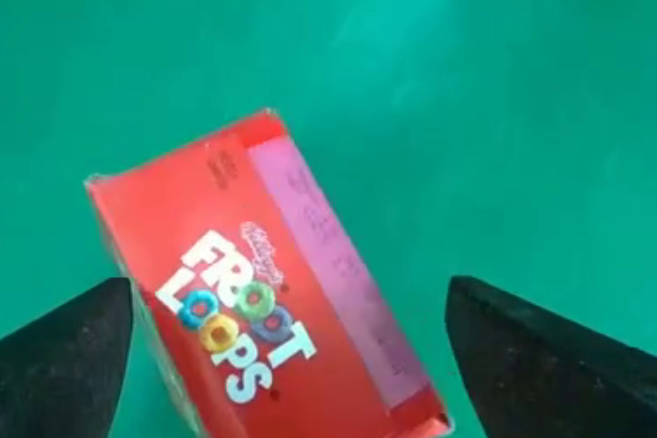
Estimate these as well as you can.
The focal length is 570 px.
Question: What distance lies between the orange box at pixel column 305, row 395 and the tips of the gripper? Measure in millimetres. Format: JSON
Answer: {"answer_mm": 17}

